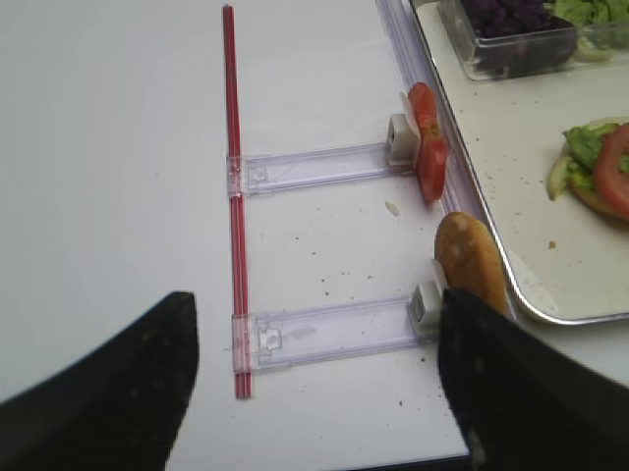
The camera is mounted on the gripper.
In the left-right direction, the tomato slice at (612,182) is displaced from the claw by 213 mm to the right.
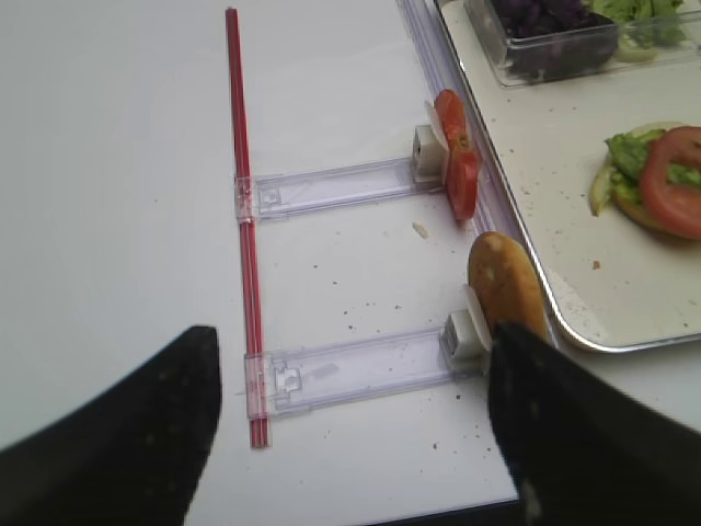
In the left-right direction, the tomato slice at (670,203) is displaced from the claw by 207 mm to the right.
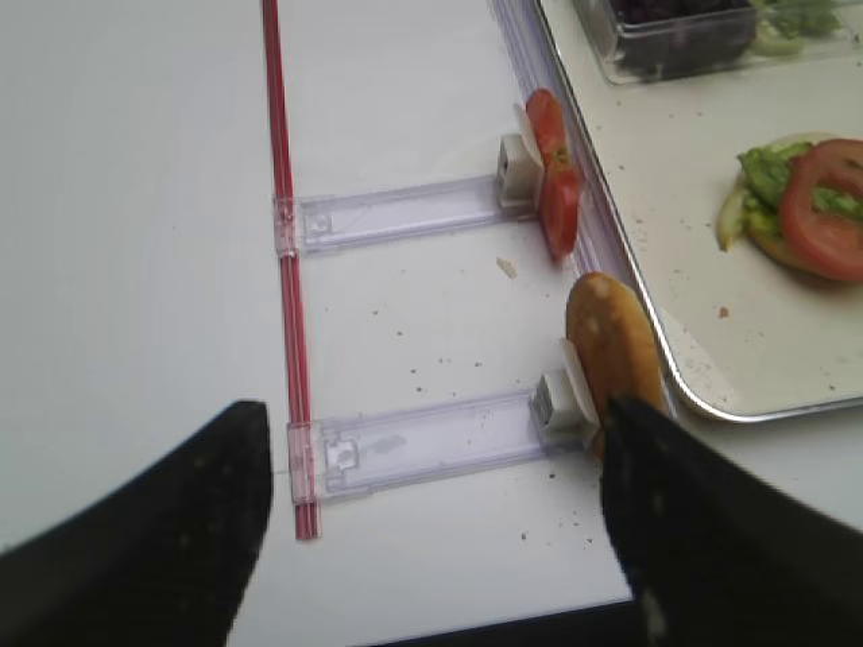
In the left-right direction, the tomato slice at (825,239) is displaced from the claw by 205 mm to the right.
